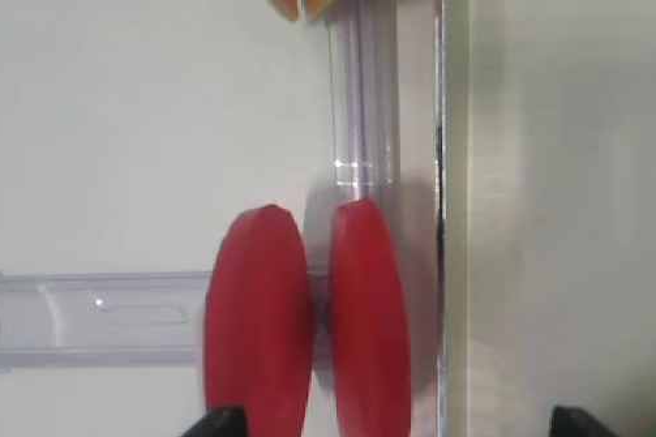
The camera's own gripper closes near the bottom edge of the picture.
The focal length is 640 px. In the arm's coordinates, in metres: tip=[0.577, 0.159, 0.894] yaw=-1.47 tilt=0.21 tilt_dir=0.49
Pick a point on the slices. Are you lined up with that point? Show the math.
Slices: pixel (371, 342)
Spot straight below the gripper: (405, 378)
Gap right in the image ≈ -0.008 m
Gap up in the image ≈ 0.008 m
Image right, in the arm's axes = (cos(yaw), sin(yaw)) = (cos(-1.47), sin(-1.47)) = (0.101, -0.995)
Image up, in the arm's axes = (-sin(yaw), cos(yaw)) = (0.995, 0.101)
Move = gap right × image right + gap up × image up = -0.008 × (0.101, -0.995) + 0.008 × (0.995, 0.101) = (0.007, 0.009) m
Goal = tip + move = (0.577, 0.159) + (0.007, 0.009) = (0.584, 0.168) m
Distance to move = √(0.007² + 0.009²) = 0.011 m
Lined up (within 0.02 m)? 0.011 < 0.02, so yes
